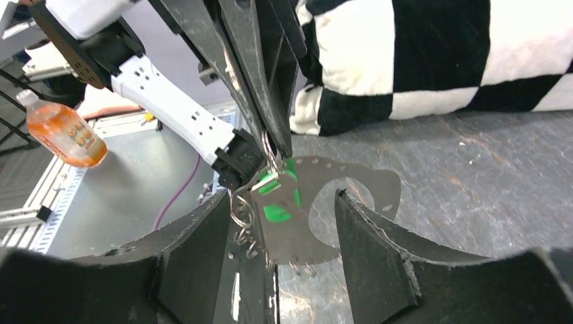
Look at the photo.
From the end effector fingertips to the black-and-white checkered cushion seen at <409, 59> it is 44.4cm.
